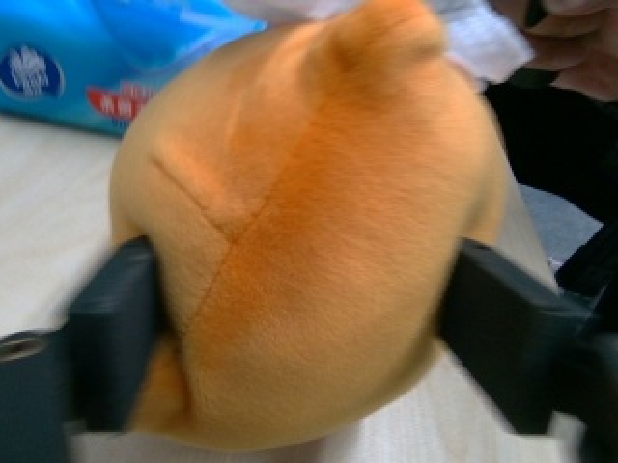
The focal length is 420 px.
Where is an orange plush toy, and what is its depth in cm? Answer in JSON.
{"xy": [309, 174], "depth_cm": 7.6}
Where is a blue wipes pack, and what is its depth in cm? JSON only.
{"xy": [74, 60], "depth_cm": 21.9}
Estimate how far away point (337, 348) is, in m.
0.08
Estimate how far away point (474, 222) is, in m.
0.09
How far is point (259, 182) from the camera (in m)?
0.08
